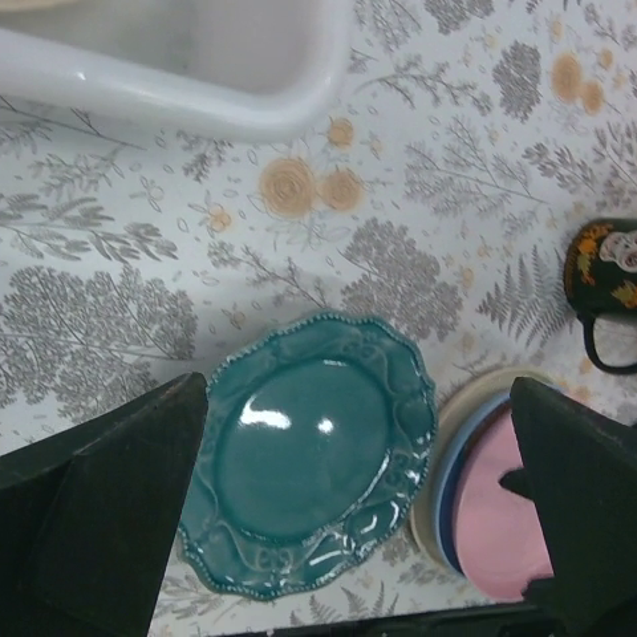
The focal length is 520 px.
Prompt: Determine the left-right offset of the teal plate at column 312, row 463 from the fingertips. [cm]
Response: 3.4 centimeters to the left

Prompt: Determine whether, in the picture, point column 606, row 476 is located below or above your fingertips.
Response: below

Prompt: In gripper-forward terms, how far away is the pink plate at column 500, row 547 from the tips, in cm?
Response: 7.0 centimeters

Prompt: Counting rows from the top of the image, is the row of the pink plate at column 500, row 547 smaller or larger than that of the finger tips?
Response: larger

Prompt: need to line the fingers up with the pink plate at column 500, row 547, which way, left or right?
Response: right

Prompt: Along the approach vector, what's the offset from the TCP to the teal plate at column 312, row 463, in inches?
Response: 3.0 inches

